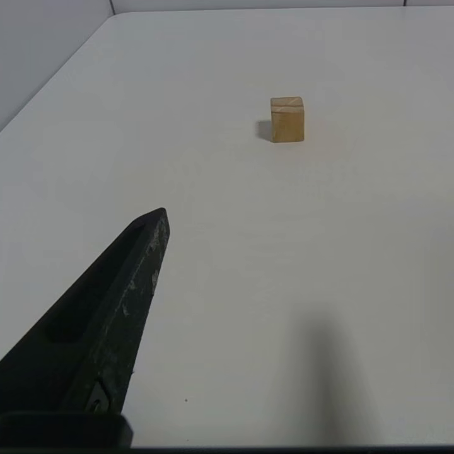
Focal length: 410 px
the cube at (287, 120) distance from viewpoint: 31 cm
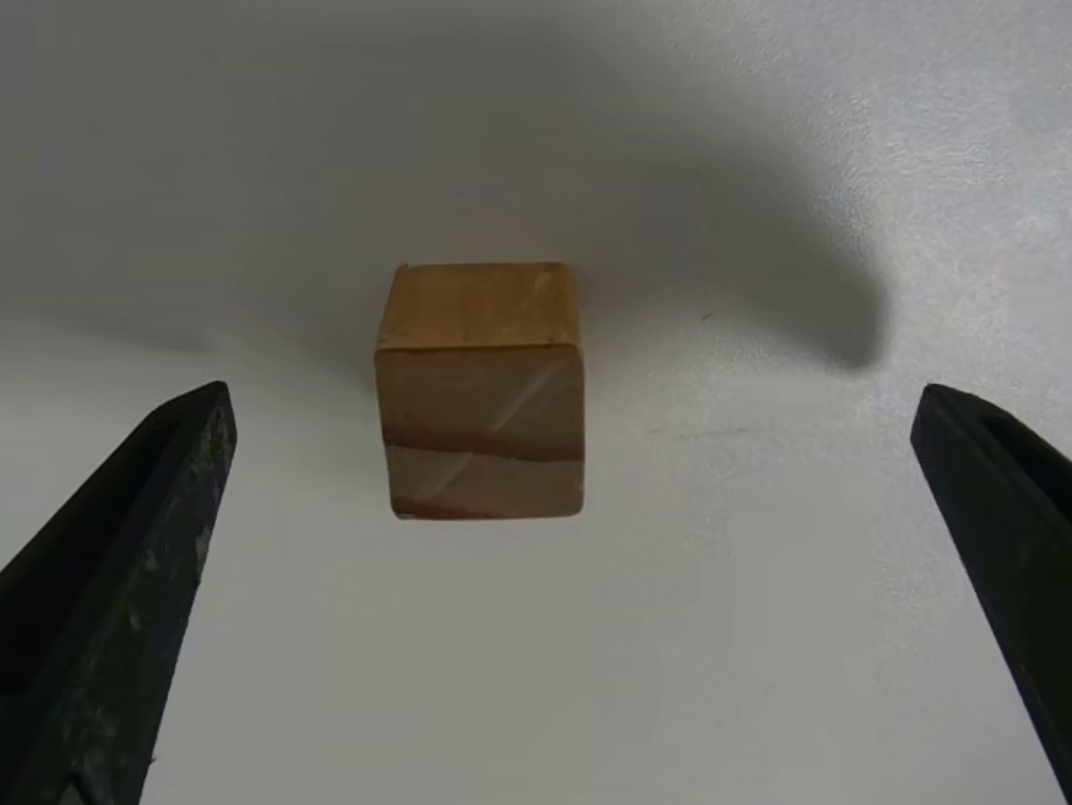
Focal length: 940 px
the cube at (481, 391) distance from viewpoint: 11 cm
